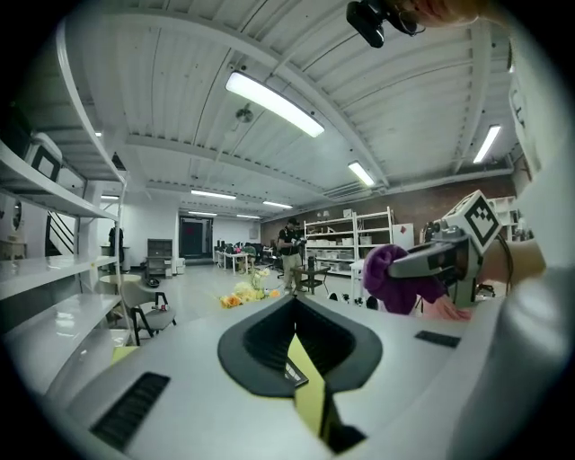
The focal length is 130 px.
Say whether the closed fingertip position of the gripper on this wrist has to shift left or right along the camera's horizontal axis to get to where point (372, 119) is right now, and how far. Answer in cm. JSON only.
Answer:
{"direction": "right", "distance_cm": 122.4}

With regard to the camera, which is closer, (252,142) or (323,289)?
(252,142)

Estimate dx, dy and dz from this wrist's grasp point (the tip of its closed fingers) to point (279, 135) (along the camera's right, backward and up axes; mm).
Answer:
(-173, -1875, 1629)

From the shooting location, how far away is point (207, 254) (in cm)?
580.5

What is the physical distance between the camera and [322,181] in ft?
12.431

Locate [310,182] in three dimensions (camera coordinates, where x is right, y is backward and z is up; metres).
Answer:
(0.622, -3.914, 1.404)

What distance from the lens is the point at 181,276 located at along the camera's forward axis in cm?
388.8

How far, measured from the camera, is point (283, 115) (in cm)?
122.0

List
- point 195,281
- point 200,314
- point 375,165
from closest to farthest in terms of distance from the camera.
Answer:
point 200,314 → point 375,165 → point 195,281

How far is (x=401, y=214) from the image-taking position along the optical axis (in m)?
3.292

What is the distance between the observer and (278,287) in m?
3.443

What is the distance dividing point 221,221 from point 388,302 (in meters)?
6.468

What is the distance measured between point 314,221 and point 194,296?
4.652 metres

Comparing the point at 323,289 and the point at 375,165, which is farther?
the point at 323,289

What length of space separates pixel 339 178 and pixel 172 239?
18.984ft

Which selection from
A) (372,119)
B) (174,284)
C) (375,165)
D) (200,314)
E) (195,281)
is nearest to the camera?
(372,119)

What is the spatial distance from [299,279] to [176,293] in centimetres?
301.7

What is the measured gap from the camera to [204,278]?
4.017 metres

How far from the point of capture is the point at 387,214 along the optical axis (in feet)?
10.492

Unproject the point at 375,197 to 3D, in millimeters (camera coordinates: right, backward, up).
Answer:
(2765, -3898, 1046)

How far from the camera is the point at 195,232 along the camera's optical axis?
18.206 feet

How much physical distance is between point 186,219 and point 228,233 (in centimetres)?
210.6

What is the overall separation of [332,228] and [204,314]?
454.3 centimetres

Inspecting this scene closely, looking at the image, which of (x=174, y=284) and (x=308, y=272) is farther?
(x=174, y=284)

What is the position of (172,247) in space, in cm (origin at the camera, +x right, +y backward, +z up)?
(-408.9, -385.1, -63.6)

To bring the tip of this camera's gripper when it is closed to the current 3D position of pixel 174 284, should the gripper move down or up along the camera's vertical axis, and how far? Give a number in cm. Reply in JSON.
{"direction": "down", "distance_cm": 154.8}

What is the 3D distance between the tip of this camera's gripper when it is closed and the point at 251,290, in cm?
38.0
